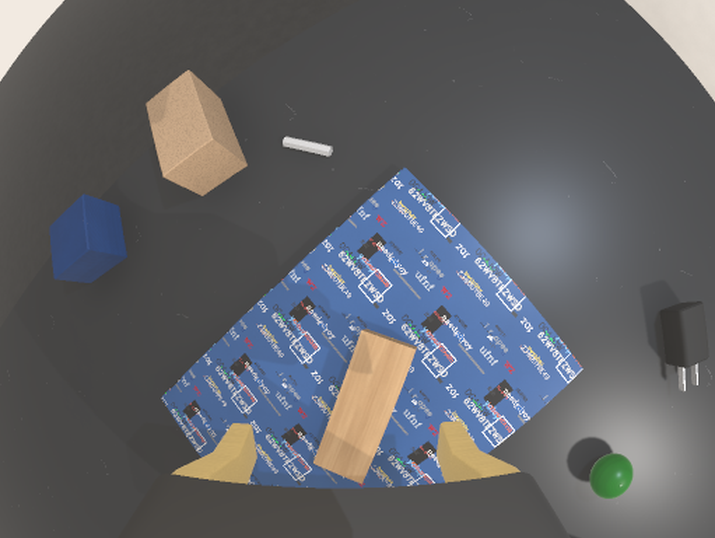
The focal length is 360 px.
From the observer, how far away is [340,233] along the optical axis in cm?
22.5

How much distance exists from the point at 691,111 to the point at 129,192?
50.0 centimetres

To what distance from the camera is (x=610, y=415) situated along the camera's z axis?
0.18 m

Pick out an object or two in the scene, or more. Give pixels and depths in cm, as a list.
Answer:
- block (364,404): 19.4 cm
- box (193,135): 21.3 cm
- ball (610,475): 15.6 cm
- plug (684,338): 15.6 cm
- book (395,294): 21.4 cm

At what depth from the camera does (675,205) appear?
0.19 m

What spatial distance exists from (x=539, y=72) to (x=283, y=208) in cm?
21.7

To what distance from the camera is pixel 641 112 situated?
20.0 centimetres

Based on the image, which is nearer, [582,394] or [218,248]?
[582,394]

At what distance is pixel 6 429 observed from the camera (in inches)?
12.26

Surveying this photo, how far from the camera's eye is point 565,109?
21.3 cm

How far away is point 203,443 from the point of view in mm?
229

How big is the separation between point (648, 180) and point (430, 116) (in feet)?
0.55

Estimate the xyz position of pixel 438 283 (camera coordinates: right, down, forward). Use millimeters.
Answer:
(48, 9, 209)

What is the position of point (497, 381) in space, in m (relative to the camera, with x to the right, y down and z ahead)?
(0.083, 0.065, 0.195)

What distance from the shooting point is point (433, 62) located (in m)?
0.24

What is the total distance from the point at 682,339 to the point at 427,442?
0.17 m

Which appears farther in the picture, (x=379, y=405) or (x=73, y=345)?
(x=73, y=345)

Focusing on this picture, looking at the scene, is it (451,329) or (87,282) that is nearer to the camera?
(451,329)
